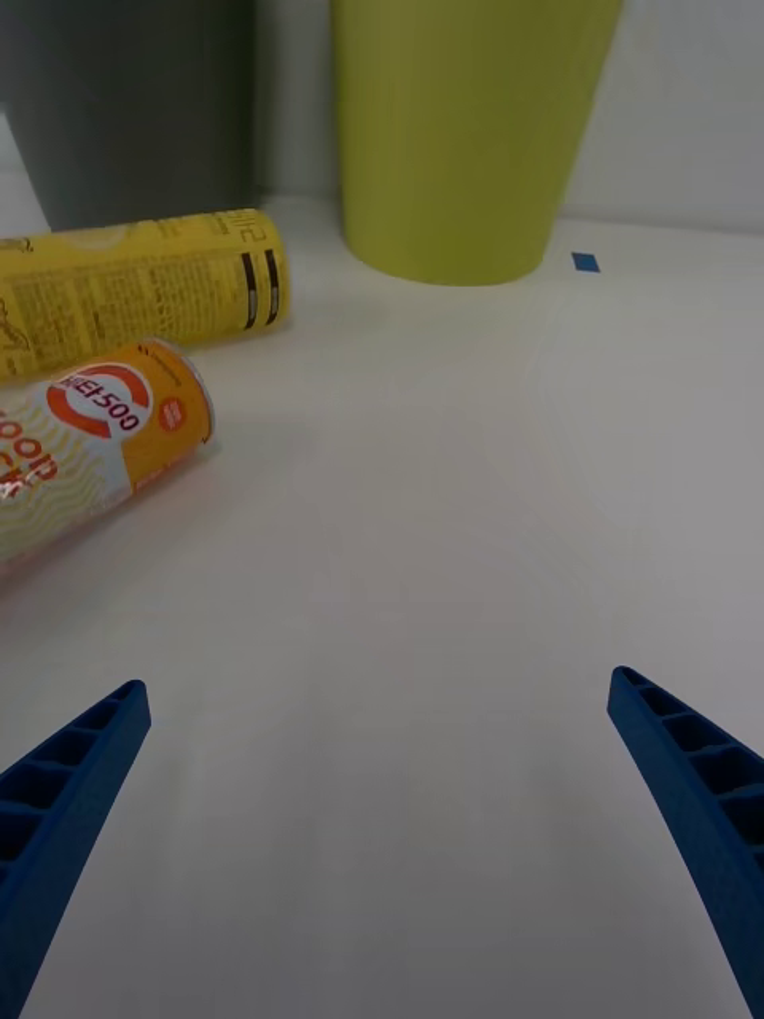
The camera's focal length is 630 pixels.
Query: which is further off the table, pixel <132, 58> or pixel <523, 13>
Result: Pixel <523, 13>
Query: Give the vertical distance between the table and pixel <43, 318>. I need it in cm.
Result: About 4.0 cm
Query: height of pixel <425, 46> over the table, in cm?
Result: About 13.8 cm
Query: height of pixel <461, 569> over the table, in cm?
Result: About 0.0 cm
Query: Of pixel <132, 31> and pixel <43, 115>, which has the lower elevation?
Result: Pixel <43, 115>
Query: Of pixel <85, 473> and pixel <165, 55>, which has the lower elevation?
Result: Pixel <85, 473>
